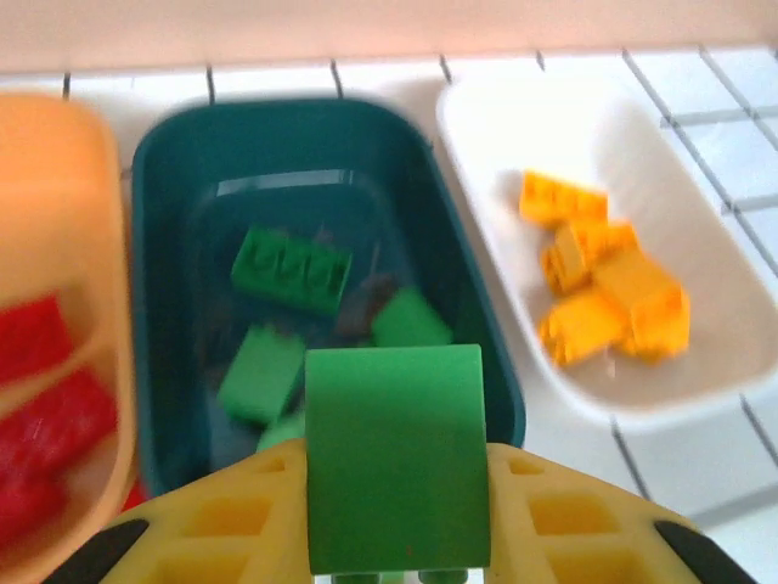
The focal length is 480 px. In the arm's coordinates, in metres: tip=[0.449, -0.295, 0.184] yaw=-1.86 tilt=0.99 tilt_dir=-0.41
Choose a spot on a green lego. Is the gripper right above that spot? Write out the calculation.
Green lego: at (395, 432)
Going straight down, the gripper lands at: (393, 470)
Error right in the image ≈ -0.002 m
Error up in the image ≈ 0.004 m
Image right, in the arm's axes = (cos(yaw), sin(yaw)) = (cos(-1.86), sin(-1.86)) = (-0.285, -0.958)
Image up, in the arm's axes = (-sin(yaw), cos(yaw)) = (0.958, -0.285)
Move = error right × image right + error up × image up = -0.002 × (-0.285, -0.958) + 0.004 × (0.958, -0.285) = (0.004, 0.001) m
Goal = tip + move = (0.449, -0.295) + (0.004, 0.001) = (0.453, -0.294) m
Length of the move = √(0.004² + 0.001²) = 0.004 m
Lined up (within 0.02 m)? 0.004 < 0.02, so yes
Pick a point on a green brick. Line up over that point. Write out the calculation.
Green brick: at (260, 380)
Going straight down, the gripper lands at: (393, 470)
Error right in the image ≈ -0.040 m
Error up in the image ≈ 0.063 m
Image right, in the arm's axes = (cos(yaw), sin(yaw)) = (cos(-1.86), sin(-1.86)) = (-0.285, -0.958)
Image up, in the arm's axes = (-sin(yaw), cos(yaw)) = (0.958, -0.285)
Move = error right × image right + error up × image up = -0.040 × (-0.285, -0.958) + 0.063 × (0.958, -0.285) = (0.072, 0.020) m
Goal = tip + move = (0.449, -0.295) + (0.072, 0.020) = (0.521, -0.275) m
Length of the move = √(0.072² + 0.020²) = 0.075 m
Lined up before moving (within 0.02 m)? 0.075 ≥ 0.02, so no
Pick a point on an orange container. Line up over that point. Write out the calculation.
Orange container: at (63, 248)
Going straight down, the gripper lands at: (393, 470)
Error right in the image ≈ -0.166 m
Error up in the image ≈ 0.146 m
Image right, in the arm's axes = (cos(yaw), sin(yaw)) = (cos(-1.86), sin(-1.86)) = (-0.285, -0.958)
Image up, in the arm's axes = (-sin(yaw), cos(yaw)) = (0.958, -0.285)
Move = error right × image right + error up × image up = -0.166 × (-0.285, -0.958) + 0.146 × (0.958, -0.285) = (0.187, 0.117) m
Goal = tip + move = (0.449, -0.295) + (0.187, 0.117) = (0.636, -0.178) m
Length of the move = √(0.187² + 0.117²) = 0.221 m
Lined up before moving (within 0.02 m)? 0.221 ≥ 0.02, so no
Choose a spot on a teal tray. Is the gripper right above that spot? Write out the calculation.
Teal tray: at (338, 173)
Going straight down, the gripper lands at: (393, 470)
Error right in the image ≈ -0.009 m
Error up in the image ≈ 0.222 m
Image right, in the arm's axes = (cos(yaw), sin(yaw)) = (cos(-1.86), sin(-1.86)) = (-0.285, -0.958)
Image up, in the arm's axes = (-sin(yaw), cos(yaw)) = (0.958, -0.285)
Move = error right × image right + error up × image up = -0.009 × (-0.285, -0.958) + 0.222 × (0.958, -0.285) = (0.215, -0.055) m
Goal = tip + move = (0.449, -0.295) + (0.215, -0.055) = (0.664, -0.350) m
Length of the move = √(0.215² + (-0.055)²) = 0.222 m
Lined up (within 0.02 m)? 0.222 ≥ 0.02, so no
